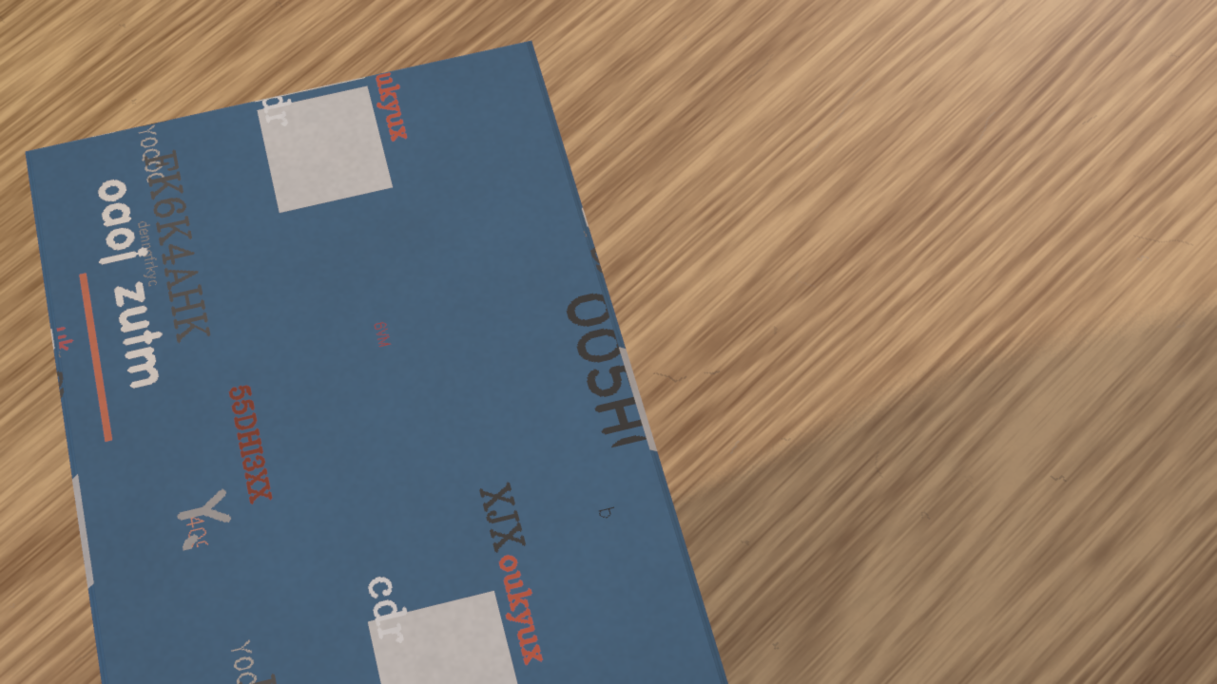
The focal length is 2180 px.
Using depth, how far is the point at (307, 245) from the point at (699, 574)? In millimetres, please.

177 mm

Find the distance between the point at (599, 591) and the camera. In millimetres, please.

220 mm

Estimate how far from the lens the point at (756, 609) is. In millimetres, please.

400 mm

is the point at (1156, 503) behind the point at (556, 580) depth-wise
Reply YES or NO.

YES

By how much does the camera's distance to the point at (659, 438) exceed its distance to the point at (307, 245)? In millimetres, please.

176 mm

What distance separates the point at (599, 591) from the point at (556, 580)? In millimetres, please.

5 mm

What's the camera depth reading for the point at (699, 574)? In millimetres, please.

404 mm

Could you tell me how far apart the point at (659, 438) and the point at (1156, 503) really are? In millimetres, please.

94 mm

